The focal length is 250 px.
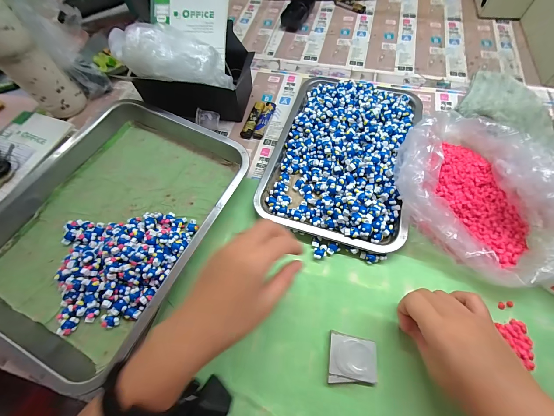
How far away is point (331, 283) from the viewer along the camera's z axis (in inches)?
12.45

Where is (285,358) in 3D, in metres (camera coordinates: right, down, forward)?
(0.010, 0.170, 0.282)

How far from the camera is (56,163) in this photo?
14.25 inches

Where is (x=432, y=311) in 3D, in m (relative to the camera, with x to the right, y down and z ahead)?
(0.145, 0.097, 0.234)

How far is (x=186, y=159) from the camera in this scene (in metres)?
0.41

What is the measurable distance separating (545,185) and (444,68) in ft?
1.09

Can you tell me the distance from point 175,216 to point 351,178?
265mm

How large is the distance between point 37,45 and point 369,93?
20.52 inches

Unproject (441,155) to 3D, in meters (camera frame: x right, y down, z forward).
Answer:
(0.199, -0.063, 0.302)

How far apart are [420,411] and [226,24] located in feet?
1.95

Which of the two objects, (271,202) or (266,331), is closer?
(266,331)

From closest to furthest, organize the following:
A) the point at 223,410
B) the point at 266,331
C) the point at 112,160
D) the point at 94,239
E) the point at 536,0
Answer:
the point at 223,410 → the point at 266,331 → the point at 94,239 → the point at 112,160 → the point at 536,0

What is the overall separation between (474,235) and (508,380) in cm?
17.3

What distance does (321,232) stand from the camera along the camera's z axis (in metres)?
0.34

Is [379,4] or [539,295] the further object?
[379,4]

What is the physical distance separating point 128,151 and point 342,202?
0.36m

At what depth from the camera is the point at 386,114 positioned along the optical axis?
39.8cm

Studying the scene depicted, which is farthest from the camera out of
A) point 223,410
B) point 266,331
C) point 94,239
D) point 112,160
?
point 112,160

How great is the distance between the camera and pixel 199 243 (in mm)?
315

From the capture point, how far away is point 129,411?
18.7 cm

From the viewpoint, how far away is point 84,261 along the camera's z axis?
1.020ft

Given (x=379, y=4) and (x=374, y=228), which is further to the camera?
(x=379, y=4)

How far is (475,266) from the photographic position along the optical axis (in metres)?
0.29
